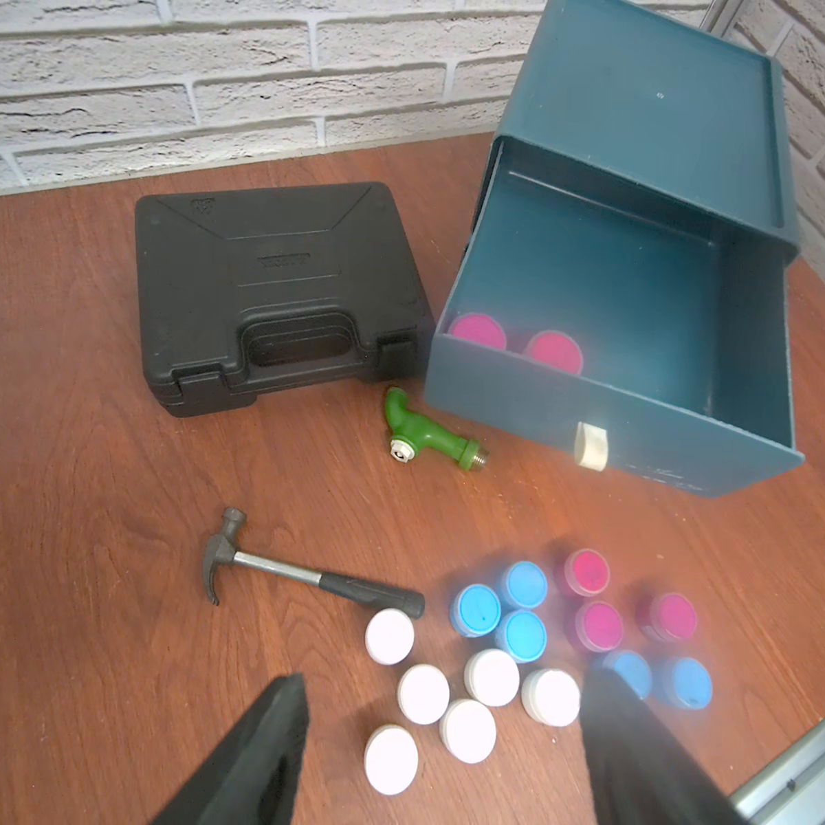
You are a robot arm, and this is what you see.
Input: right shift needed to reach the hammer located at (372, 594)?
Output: No
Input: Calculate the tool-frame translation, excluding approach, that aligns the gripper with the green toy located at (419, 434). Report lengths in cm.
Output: Aligning the claw with the green toy located at (419, 434) in the gripper frame takes 2.5 centimeters to the left and 10.1 centimeters down.
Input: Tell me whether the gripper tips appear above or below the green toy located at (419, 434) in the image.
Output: The gripper tips appear below the green toy located at (419, 434) in the image.
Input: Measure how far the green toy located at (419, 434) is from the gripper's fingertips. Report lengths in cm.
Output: The green toy located at (419, 434) is 31.3 centimeters away.
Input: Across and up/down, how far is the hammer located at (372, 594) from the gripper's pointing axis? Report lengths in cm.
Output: Aligning the claw with the hammer located at (372, 594) in gripper coordinates takes 5.8 centimeters to the left and 18.1 centimeters down.
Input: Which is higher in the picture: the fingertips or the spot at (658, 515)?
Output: In the picture, the spot at (658, 515) appears higher than the fingertips.
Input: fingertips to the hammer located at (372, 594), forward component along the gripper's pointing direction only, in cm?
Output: That'd be 20.0 centimeters.
